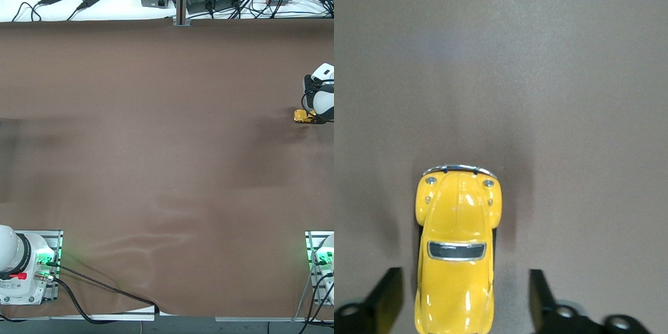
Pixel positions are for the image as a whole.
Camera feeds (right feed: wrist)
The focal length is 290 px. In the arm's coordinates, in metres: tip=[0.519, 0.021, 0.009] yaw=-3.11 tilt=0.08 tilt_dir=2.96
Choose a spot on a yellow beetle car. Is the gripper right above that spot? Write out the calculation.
Yellow beetle car: at (456, 257)
Spot straight below the gripper: (468, 280)
Gap right in the image ~ -0.005 m
Gap up in the image ~ 0.024 m
Image right, in the arm's axes = (cos(yaw), sin(yaw)) = (cos(-3.11), sin(-3.11)) = (-1.000, -0.032)
Image up, in the arm's axes = (-sin(yaw), cos(yaw)) = (0.032, -1.000)
Move = gap right * image right + gap up * image up = -0.005 * (-1.000, -0.032) + 0.024 * (0.032, -1.000) = (0.006, -0.024) m
New position = tip + move = (0.519, 0.021) + (0.006, -0.024) = (0.525, -0.003) m
Length of the move = sqrt(0.006**2 + (-0.024)**2) = 0.025 m
Lined up (within 0.02 m)? 0.025 >= 0.02, so no
